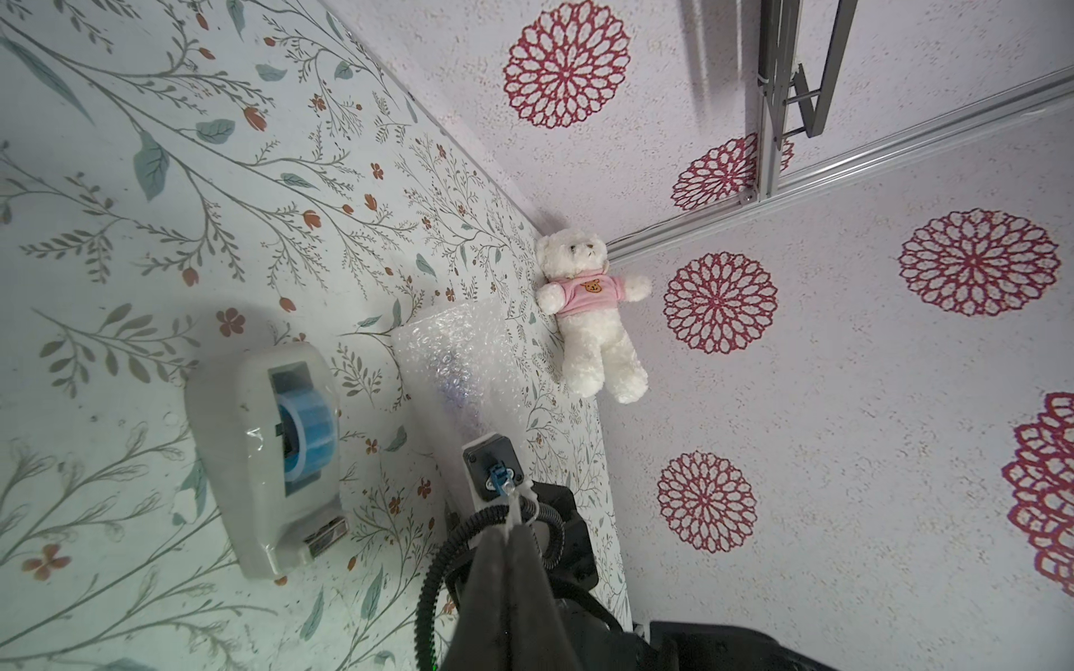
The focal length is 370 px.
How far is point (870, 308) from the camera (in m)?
0.665
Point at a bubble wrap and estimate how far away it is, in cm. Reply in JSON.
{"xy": [448, 341], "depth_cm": 35.3}
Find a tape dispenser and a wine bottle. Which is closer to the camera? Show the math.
Tape dispenser: pixel (273, 453), depth ≈ 19.1 cm
Wine bottle: pixel (459, 387), depth ≈ 34.7 cm
Comparison: 19.1 < 34.7
Answer: tape dispenser
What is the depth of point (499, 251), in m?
0.548
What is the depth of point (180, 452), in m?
0.189
